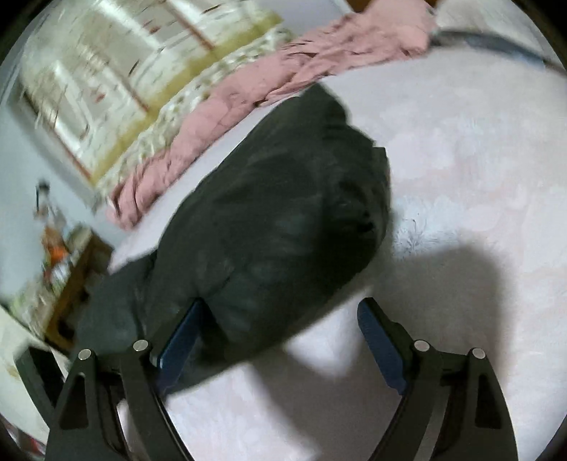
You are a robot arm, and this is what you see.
depth of pixel 101,243 ... 1.290 meters
camera-to-pixel 293,238 distance ... 0.088 meters
pixel 445,306 depth estimate ... 0.082 meters
farther-by pixel 138,162 vs pixel 286,377 ... 0.973 meters
range to pixel 192,67 ... 0.845 meters
distance pixel 445,306 to pixel 148,201 ... 1.140 meters
